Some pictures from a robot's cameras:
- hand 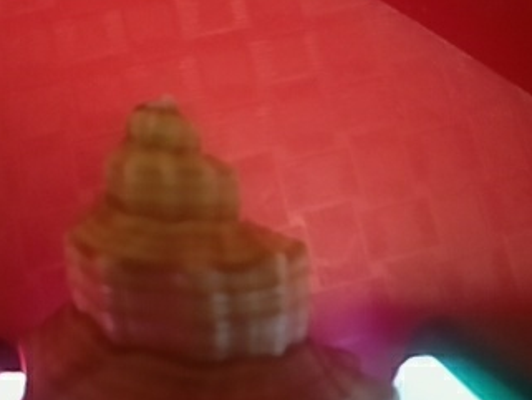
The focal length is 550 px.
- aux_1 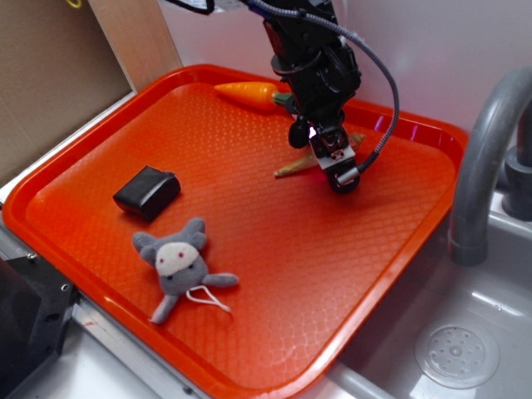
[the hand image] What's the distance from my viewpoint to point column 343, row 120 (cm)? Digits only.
7.9
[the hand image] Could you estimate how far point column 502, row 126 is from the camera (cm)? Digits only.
8.2
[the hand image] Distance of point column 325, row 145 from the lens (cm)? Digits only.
7.8
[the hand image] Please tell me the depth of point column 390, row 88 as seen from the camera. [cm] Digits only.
8.0
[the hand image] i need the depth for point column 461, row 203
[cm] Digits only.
8.1
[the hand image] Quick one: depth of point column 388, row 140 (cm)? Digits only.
8.0
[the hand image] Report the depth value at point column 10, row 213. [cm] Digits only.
7.2
